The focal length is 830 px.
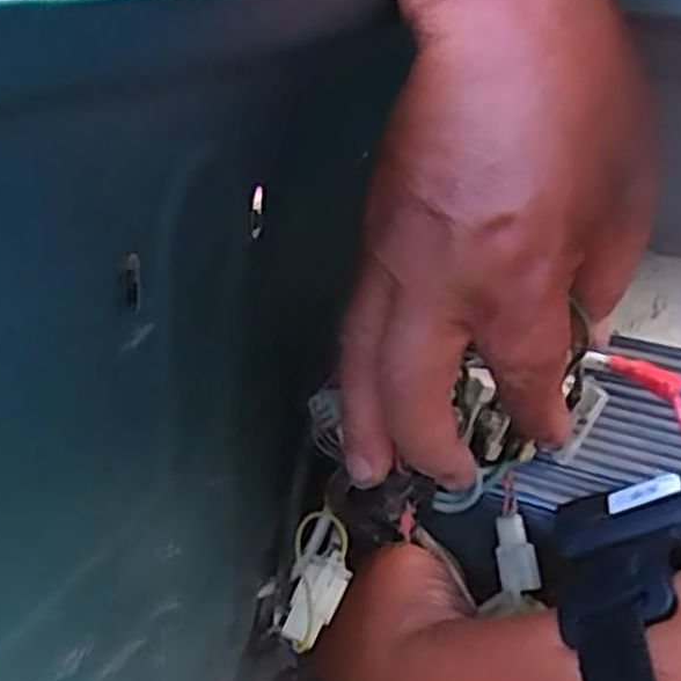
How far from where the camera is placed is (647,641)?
240 mm

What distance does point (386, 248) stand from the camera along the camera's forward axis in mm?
286

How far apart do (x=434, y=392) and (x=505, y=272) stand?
4.3 cm

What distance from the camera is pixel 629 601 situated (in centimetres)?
24.9

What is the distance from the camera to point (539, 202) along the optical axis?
0.861ft

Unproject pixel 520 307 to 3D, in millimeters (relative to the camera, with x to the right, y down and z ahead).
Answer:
(53, -8, 271)

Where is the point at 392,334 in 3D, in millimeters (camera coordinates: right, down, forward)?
(14, -1, 279)

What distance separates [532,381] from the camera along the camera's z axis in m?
0.28

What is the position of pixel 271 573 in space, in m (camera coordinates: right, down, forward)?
(-0.034, 0.110, 0.380)

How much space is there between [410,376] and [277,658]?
0.542 ft

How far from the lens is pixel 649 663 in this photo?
0.24m

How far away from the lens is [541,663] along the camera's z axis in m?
0.26

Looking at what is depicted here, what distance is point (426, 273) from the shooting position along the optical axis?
0.27 meters

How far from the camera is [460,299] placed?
0.889 feet
